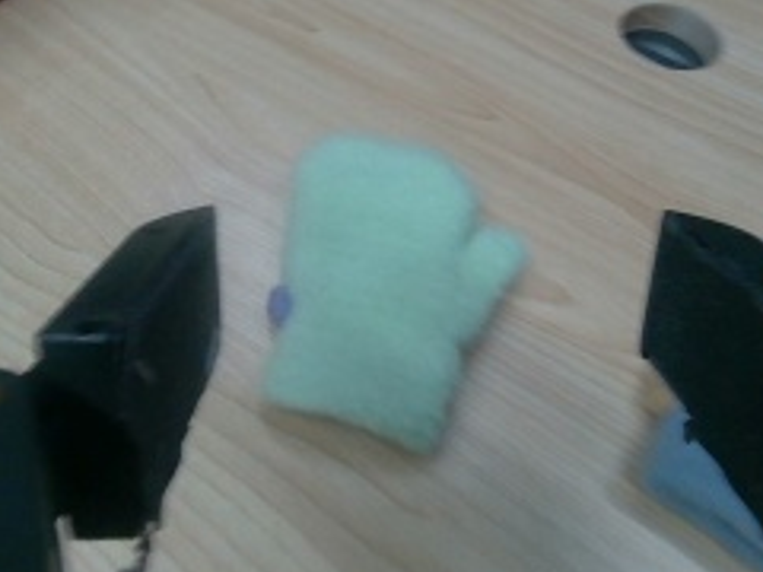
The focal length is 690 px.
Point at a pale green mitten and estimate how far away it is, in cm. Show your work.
Position in the image: (376, 278)
Opposite edges: (284, 255), (488, 324)
Size in pixels = sqrt((488 - 284)^2 + (324 - 255)^2) = 215 px
Physical size: about 7.4 cm
Distance from the camera = focal length * physical size / size in pixels = 690 * 7.4 / 215 = 23.7 cm
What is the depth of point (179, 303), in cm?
8.4
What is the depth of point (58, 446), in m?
0.070
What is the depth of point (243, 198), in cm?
27.5
